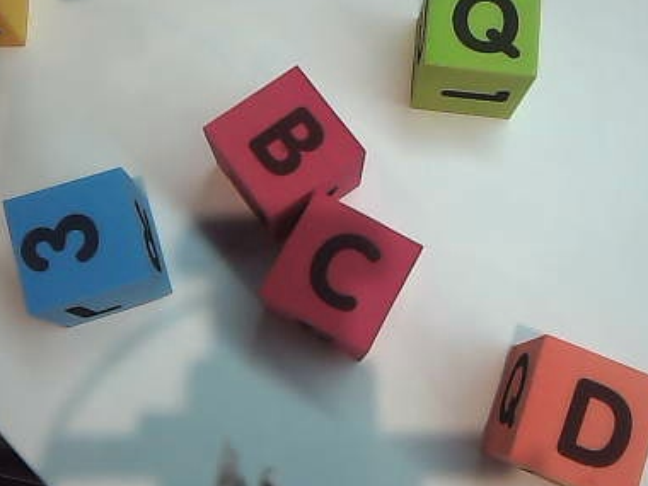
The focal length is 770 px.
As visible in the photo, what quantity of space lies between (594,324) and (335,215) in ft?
0.448

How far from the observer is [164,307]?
1.183 feet

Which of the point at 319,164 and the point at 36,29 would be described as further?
the point at 36,29

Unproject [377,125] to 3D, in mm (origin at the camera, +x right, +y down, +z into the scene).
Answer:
(27, -58, 382)

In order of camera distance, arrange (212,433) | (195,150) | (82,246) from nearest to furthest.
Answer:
(82,246) → (212,433) → (195,150)

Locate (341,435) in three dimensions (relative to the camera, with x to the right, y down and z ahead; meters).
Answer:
(0.008, 0.085, 0.350)

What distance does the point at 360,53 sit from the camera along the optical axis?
1.279 ft

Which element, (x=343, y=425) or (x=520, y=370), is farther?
(x=343, y=425)

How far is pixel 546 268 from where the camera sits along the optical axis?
1.206 feet

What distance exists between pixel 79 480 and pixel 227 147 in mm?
159

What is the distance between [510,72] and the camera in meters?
0.336

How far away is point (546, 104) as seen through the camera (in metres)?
0.385

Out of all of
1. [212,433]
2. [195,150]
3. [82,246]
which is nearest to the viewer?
[82,246]

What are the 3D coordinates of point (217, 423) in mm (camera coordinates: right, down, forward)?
(-47, 80, 351)

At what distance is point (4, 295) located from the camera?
361 millimetres

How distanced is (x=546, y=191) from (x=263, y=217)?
0.140 metres

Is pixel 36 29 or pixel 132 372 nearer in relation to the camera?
pixel 132 372

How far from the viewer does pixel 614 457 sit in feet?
0.983

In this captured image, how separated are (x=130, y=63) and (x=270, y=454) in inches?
7.93

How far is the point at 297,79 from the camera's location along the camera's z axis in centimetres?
33.3

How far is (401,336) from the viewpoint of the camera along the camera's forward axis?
36.0 centimetres

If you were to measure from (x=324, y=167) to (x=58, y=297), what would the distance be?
0.119 meters

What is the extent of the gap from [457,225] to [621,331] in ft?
0.290
